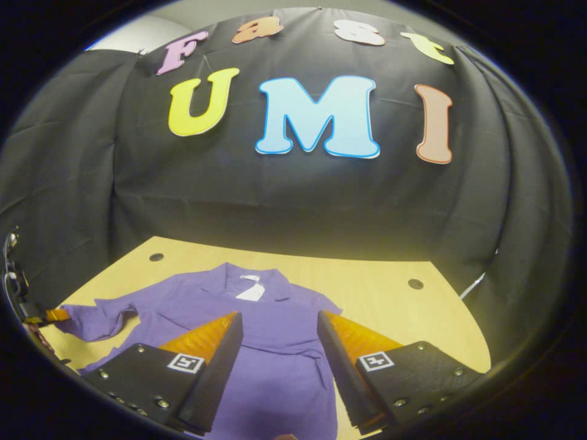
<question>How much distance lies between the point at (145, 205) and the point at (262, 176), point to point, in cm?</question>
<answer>I get 55.4cm.</answer>
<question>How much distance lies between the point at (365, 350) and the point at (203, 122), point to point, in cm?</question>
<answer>I get 72.7cm.</answer>
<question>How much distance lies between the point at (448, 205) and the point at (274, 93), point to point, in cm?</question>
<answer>I get 69.1cm.</answer>
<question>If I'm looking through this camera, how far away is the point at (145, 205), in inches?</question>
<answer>About 26.2in.</answer>
